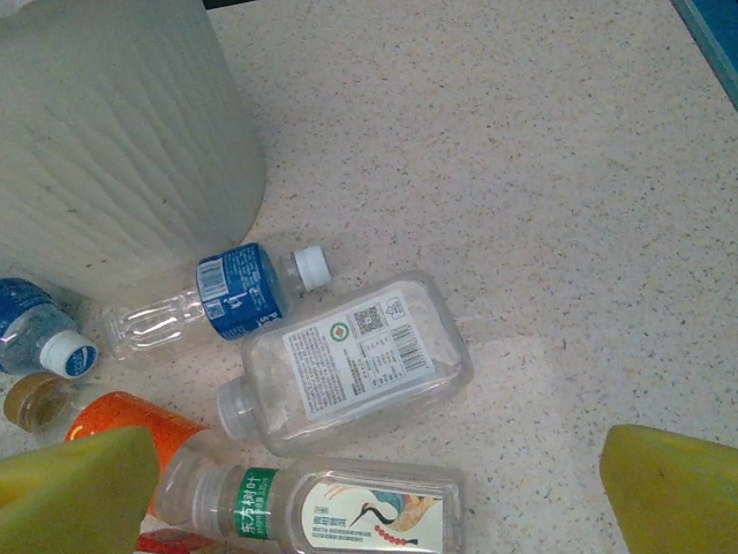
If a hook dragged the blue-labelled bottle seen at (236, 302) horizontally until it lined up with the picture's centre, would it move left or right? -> right
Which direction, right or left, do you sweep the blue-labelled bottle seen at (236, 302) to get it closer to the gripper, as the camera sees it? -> right
